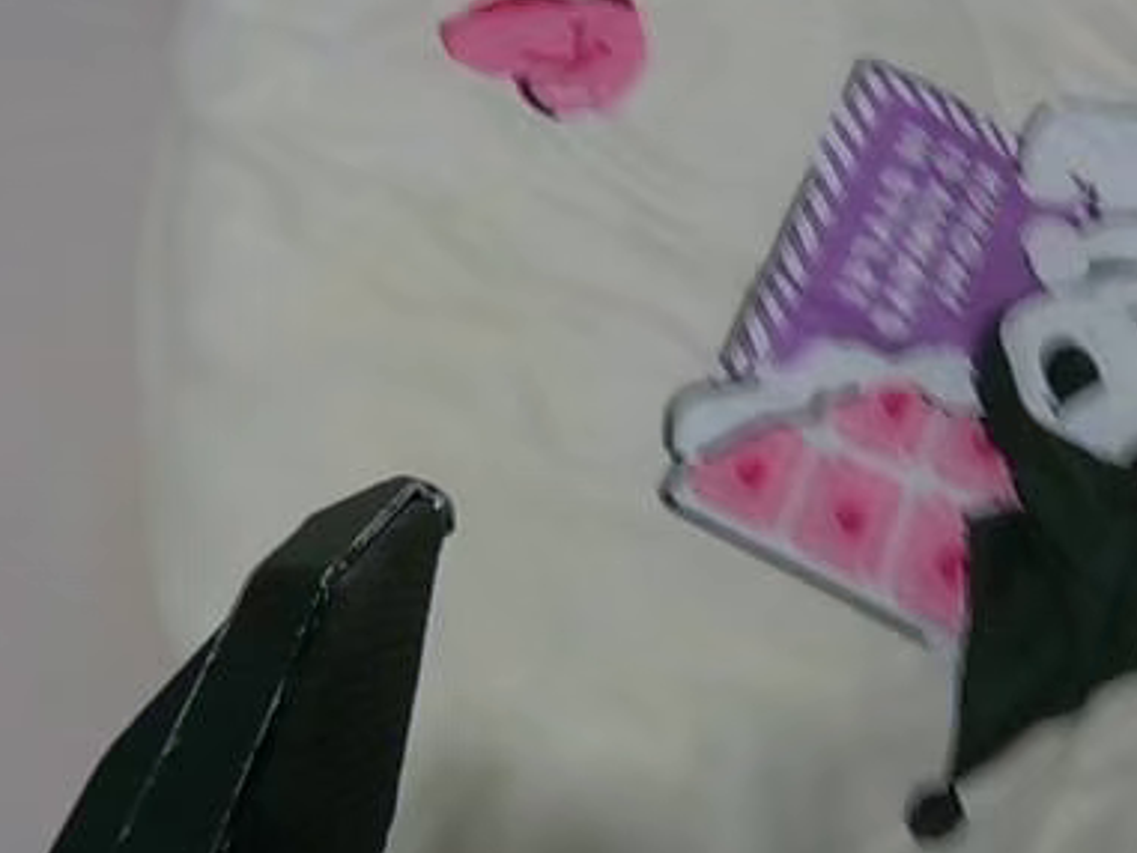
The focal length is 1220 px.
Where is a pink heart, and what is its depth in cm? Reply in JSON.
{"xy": [571, 52], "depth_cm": 42.4}
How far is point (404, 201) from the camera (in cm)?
37.9
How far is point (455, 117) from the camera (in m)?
0.402
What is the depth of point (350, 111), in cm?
40.1
